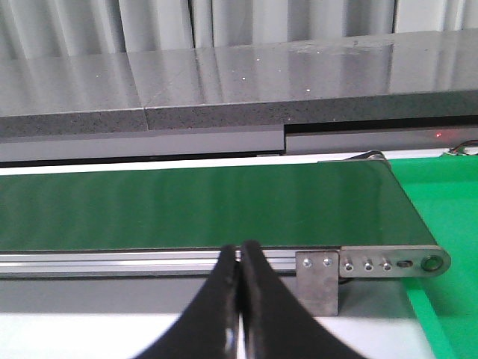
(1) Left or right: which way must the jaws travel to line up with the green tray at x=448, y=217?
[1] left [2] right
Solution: [2] right
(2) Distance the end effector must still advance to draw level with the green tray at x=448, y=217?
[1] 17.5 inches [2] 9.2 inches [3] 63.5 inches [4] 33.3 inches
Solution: [2] 9.2 inches
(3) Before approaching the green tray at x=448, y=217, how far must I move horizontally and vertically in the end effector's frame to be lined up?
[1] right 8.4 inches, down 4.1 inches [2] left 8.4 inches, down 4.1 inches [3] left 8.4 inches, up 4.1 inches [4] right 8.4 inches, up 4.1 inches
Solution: [1] right 8.4 inches, down 4.1 inches
